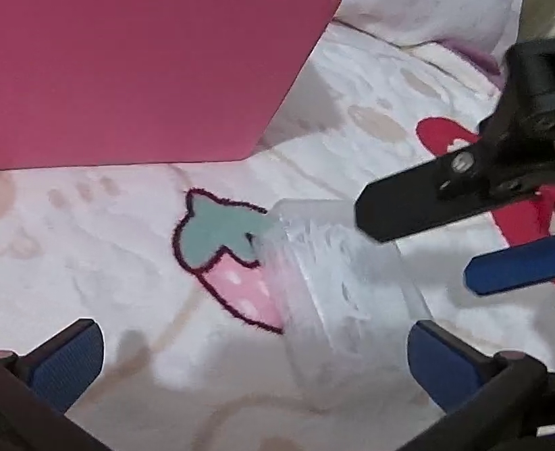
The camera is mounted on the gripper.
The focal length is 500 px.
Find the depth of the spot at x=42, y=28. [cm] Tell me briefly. Approximately 17.0 centimeters.
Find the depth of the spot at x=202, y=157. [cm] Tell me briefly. Approximately 26.3 centimeters.
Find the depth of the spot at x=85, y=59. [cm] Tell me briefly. Approximately 18.9 centimeters.
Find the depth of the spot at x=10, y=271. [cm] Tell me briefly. Approximately 17.9 centimeters.
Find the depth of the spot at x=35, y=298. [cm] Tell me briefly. Approximately 17.7 centimeters.
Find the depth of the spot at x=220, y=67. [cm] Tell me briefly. Approximately 22.2 centimeters.
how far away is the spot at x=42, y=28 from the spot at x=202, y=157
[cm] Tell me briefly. Best guess: 11.4 centimeters.
